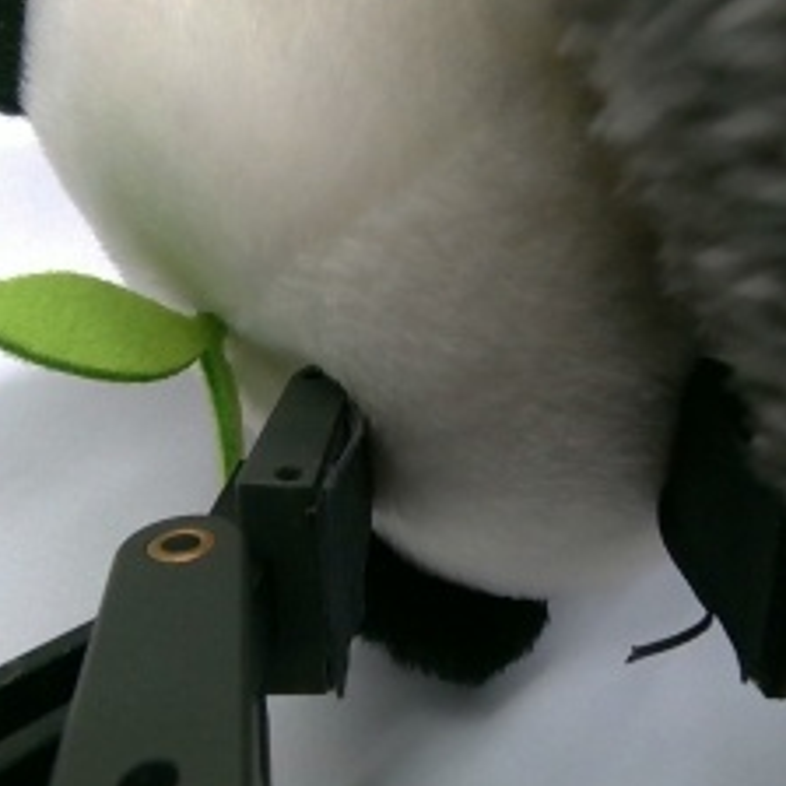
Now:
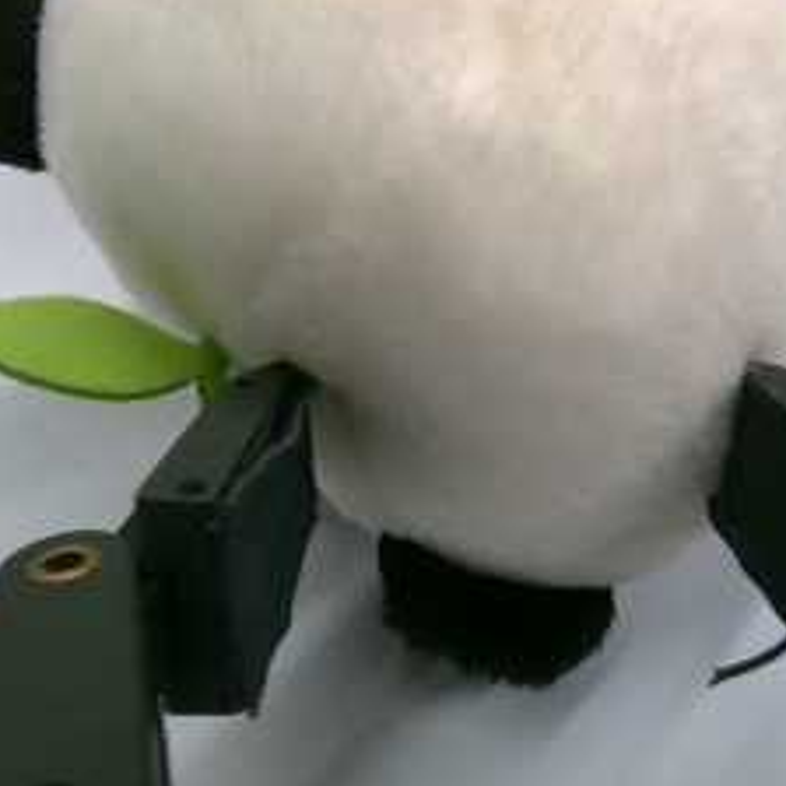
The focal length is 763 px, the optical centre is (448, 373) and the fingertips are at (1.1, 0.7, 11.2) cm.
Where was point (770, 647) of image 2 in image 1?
[688, 627]
